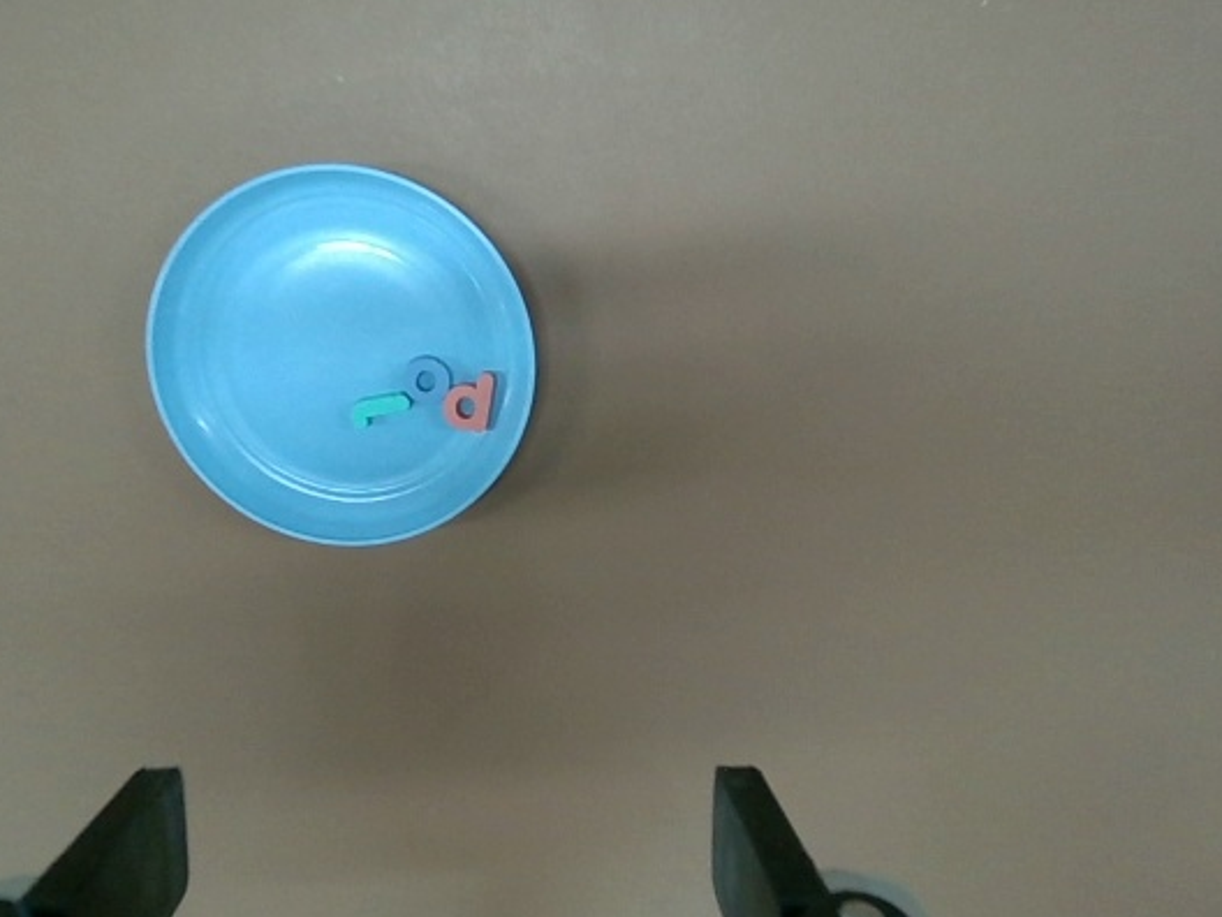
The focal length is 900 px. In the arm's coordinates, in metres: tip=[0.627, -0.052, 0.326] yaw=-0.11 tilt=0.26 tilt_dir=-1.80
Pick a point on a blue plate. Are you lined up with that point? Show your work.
Blue plate: pixel (341, 332)
Where the gripper would land: (508, 357)
Gap right in the image ~ -0.087 m
Gap up in the image ~ 0.013 m
Image right, in the arm's axes = (cos(yaw), sin(yaw)) = (cos(-0.11), sin(-0.11)) = (0.994, -0.110)
Image up, in the arm's axes = (-sin(yaw), cos(yaw)) = (0.110, 0.994)
Move = gap right * image right + gap up * image up = -0.087 * (0.994, -0.110) + 0.013 * (0.110, 0.994) = (-0.085, 0.022) m
Target = tip + move = (0.627, -0.052) + (-0.085, 0.022) = (0.542, -0.030) m
Length of the move = sqrt((-0.085)**2 + 0.022**2) = 0.088 m
Lined up (within 0.02 m)? 0.088 >= 0.02, so no
